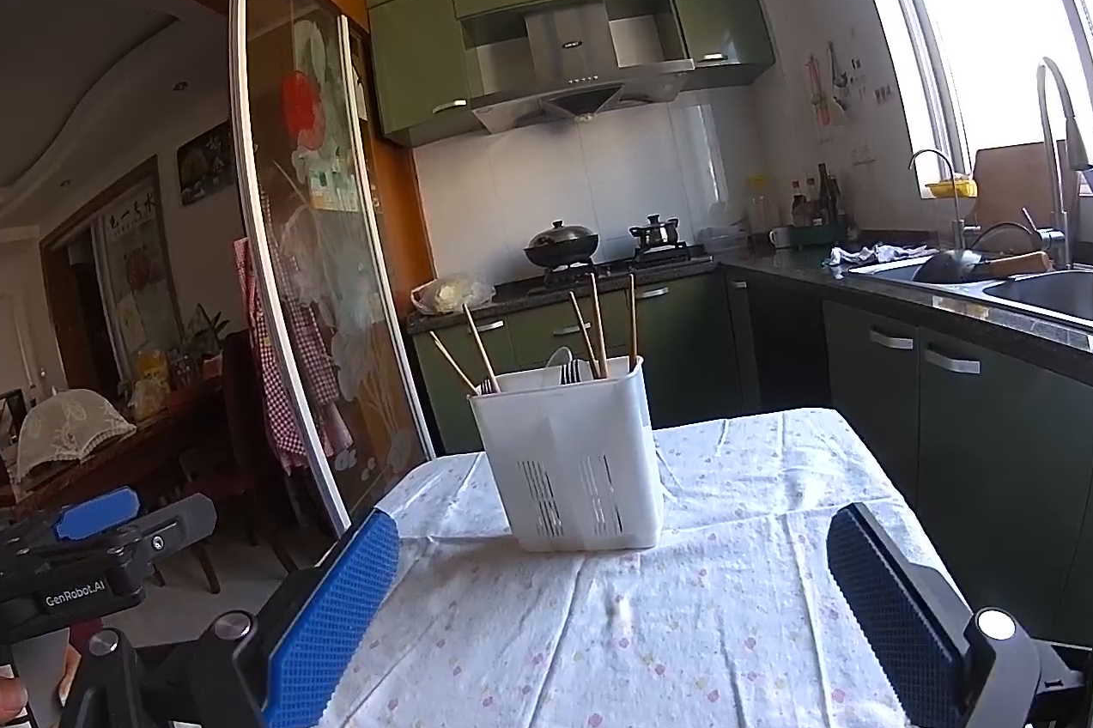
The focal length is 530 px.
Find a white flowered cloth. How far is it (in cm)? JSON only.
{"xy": [680, 725], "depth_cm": 25.1}
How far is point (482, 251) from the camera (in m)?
2.49
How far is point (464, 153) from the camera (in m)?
2.37
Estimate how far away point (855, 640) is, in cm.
27.8
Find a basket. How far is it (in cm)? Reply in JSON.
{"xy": [570, 454], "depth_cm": 42.2}
